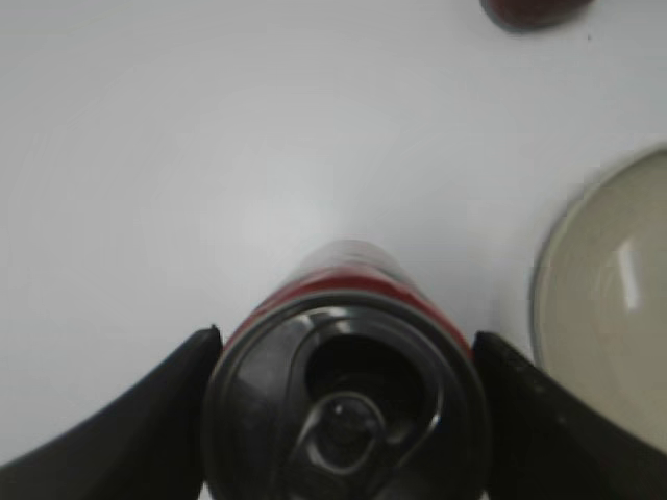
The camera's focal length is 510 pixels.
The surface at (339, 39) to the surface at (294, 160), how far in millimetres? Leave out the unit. 81
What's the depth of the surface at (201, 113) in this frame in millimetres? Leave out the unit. 315
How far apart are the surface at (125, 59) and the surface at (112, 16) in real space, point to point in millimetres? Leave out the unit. 29
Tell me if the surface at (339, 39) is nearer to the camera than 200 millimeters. no
